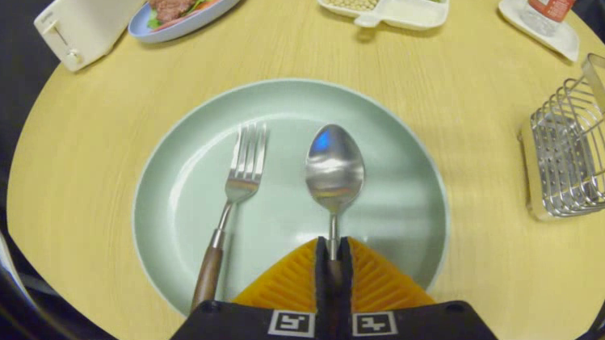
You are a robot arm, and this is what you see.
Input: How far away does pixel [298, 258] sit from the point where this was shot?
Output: 129 mm
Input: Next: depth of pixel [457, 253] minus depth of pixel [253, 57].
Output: -97 mm
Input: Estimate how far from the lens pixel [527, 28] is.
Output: 195 mm
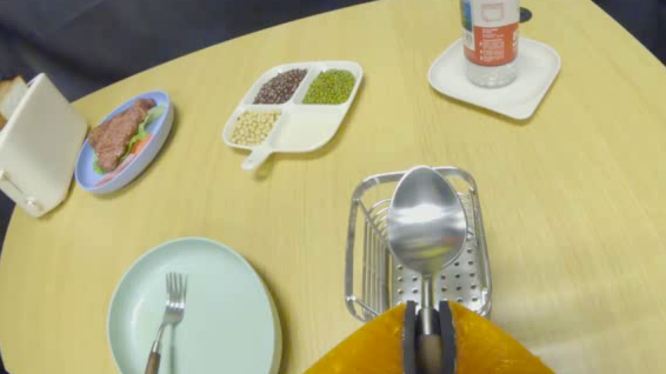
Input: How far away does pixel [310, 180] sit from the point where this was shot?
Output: 378 mm
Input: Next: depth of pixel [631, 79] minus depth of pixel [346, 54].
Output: -206 mm
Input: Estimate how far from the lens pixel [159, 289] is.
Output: 337 mm
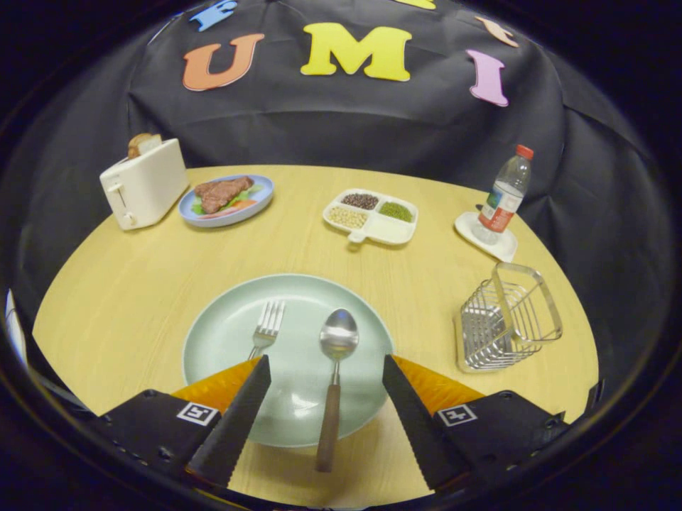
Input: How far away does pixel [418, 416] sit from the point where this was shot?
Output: 70 mm
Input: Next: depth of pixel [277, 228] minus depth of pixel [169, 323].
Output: 173 mm
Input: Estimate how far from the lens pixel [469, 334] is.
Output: 202 mm
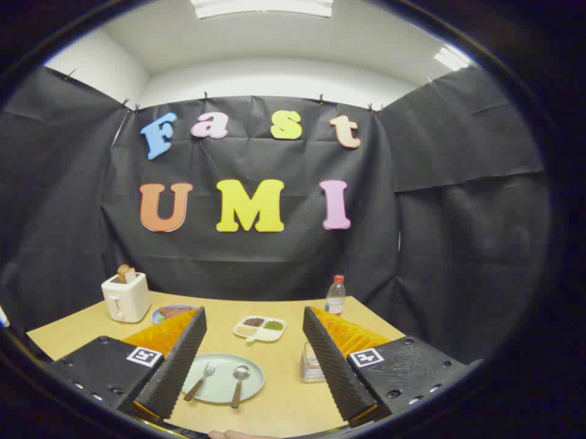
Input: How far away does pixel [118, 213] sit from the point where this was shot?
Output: 777 mm
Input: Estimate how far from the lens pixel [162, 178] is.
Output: 898 mm
